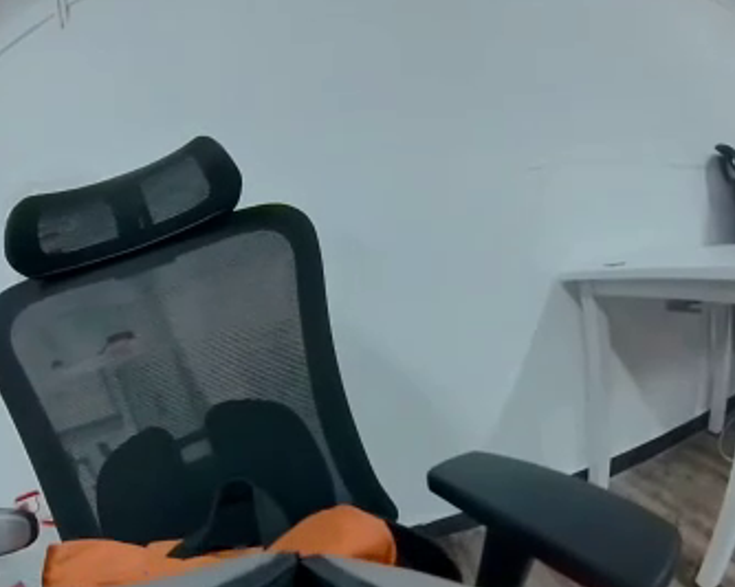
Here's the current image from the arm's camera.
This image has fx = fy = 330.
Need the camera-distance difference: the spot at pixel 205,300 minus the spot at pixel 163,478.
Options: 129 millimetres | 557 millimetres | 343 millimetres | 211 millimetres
129 millimetres
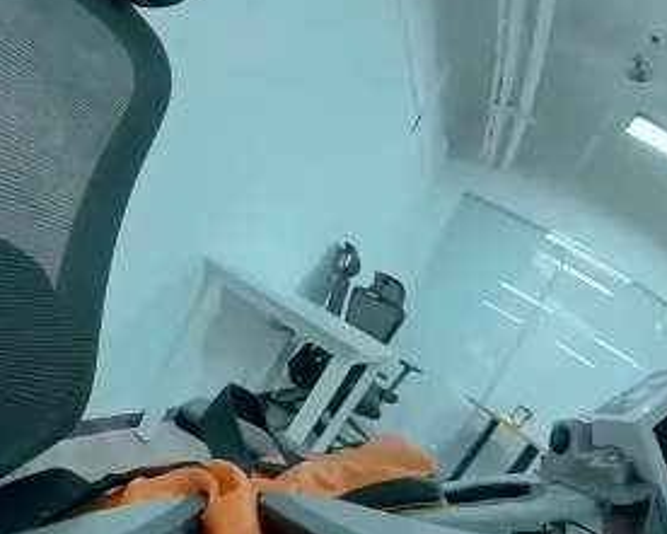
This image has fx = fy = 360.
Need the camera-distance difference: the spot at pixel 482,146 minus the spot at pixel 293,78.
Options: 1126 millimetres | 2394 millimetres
2394 millimetres
